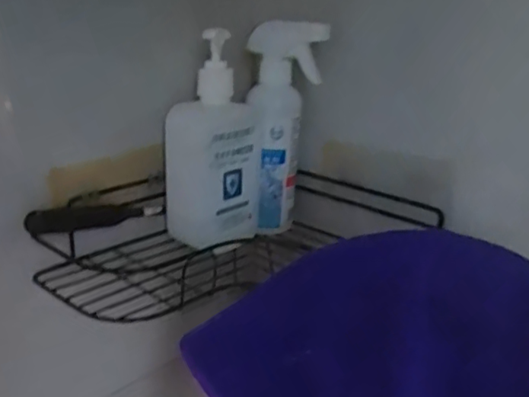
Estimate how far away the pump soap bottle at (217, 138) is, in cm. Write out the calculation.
Opposite edges: (212, 27), (212, 246)
Physical span ≈ 20.5 cm
Span in the image = 246 − 27 = 219 px
Focal length ≈ 590 px
Depth = focal length × physical span ÷ span in the image = 590 × 20.5 ÷ 219 = 55.2 cm
